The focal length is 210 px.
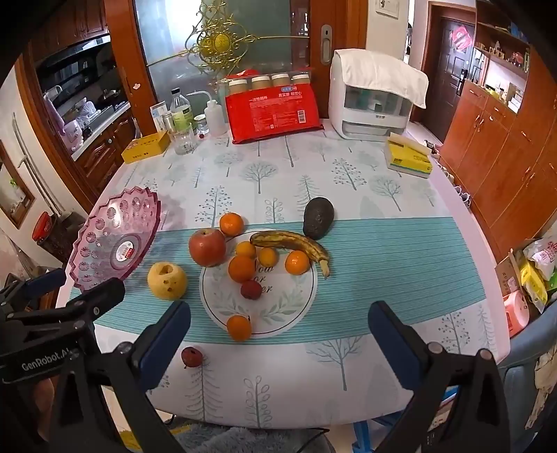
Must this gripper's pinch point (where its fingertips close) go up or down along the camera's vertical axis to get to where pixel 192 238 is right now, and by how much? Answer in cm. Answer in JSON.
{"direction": "up", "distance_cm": 3.9}

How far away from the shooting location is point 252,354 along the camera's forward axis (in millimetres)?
283

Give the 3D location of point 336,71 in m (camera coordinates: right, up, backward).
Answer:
(0.163, 0.477, -0.449)

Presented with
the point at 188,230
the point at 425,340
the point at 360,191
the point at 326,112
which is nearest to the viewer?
the point at 425,340

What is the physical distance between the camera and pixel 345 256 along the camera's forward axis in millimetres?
371

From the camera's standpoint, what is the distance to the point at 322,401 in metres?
0.237

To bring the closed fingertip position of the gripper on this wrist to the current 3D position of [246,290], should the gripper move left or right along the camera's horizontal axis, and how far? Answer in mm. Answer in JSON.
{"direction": "left", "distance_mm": 51}

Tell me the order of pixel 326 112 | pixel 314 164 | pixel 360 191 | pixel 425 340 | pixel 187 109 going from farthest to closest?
pixel 326 112
pixel 187 109
pixel 314 164
pixel 360 191
pixel 425 340

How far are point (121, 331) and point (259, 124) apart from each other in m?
0.623

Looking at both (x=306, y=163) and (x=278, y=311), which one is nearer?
(x=278, y=311)

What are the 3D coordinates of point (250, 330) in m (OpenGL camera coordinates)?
(-0.042, -0.129, -0.283)

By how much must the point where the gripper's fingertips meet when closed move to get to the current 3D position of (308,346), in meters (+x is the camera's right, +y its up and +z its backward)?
(0.043, -0.123, -0.158)

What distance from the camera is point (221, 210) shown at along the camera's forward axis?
0.445 metres

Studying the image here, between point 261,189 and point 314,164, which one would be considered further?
point 314,164

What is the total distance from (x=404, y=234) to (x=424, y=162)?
0.255 m

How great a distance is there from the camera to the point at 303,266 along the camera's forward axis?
0.332 meters

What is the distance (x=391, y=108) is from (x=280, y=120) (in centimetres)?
34.8

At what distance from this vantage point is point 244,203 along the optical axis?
454mm

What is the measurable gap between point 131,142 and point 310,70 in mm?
705

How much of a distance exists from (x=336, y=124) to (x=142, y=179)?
63.7cm

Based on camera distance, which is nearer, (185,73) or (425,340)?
(425,340)

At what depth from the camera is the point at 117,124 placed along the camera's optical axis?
3.907ft

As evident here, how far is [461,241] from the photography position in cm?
37.1

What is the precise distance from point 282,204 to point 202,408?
41.4cm

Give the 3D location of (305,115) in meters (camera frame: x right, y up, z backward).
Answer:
(0.082, 0.385, -0.577)

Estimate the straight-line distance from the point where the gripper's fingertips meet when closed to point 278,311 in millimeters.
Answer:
206

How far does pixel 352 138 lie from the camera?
595 mm
